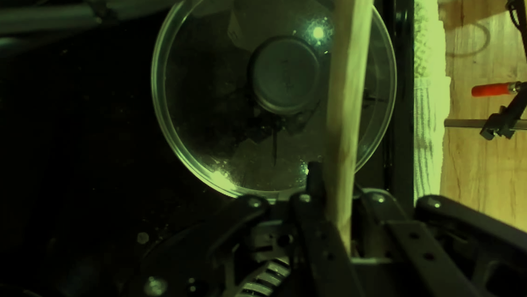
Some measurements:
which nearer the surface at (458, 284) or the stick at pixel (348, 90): The surface at (458, 284).
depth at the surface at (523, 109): 53.7 centimetres.
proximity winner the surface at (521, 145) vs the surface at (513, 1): The surface at (513, 1).
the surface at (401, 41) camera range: 31.7 centimetres.
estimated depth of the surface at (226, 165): 30.6 centimetres.
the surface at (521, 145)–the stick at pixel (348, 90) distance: 154.0 centimetres.
